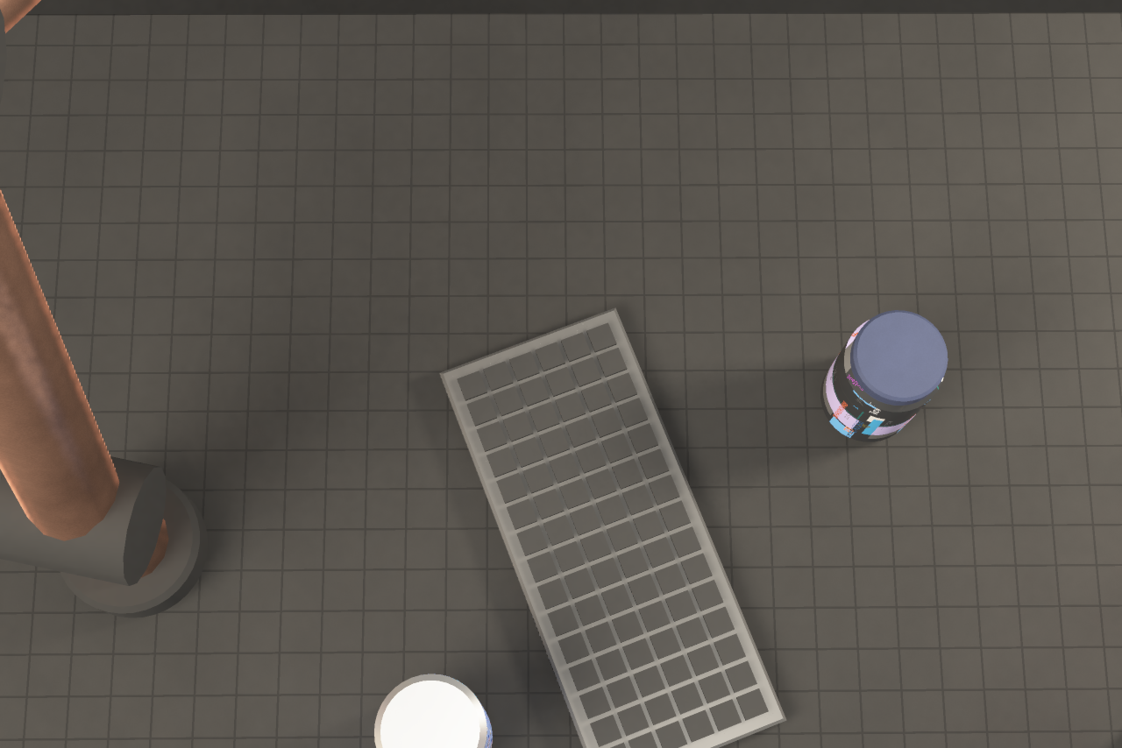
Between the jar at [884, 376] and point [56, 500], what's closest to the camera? point [56, 500]
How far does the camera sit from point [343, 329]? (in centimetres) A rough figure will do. approx. 114 cm
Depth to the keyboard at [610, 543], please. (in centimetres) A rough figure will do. approx. 109 cm
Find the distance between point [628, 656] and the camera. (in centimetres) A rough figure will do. approx. 107 cm
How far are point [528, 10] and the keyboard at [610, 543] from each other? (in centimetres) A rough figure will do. approx. 102 cm
